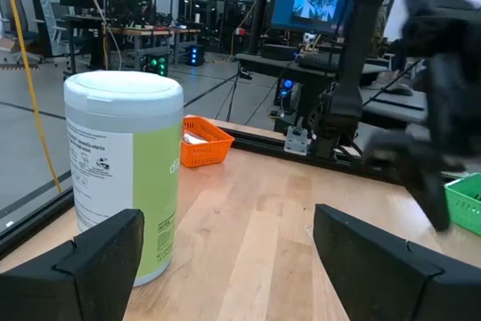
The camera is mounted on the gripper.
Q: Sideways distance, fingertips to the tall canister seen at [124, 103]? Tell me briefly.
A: 7.0cm to the left, roughly.
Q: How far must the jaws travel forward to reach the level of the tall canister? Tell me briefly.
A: Around 13.0cm to go.
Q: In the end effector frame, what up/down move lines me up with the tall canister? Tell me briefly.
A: About 2.2cm up.
